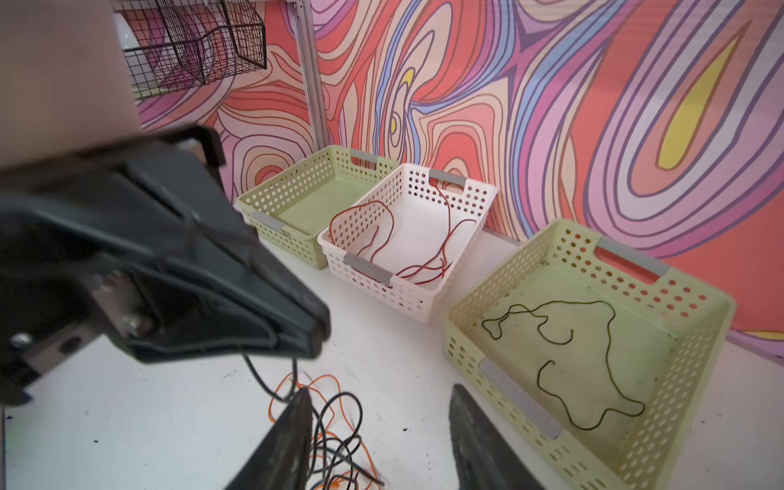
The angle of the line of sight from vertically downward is 49°.
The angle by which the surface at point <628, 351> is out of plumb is 89°.
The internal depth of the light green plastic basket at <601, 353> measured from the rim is 80 mm.
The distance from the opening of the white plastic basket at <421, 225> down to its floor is 80 mm.
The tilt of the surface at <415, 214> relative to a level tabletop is 2°.
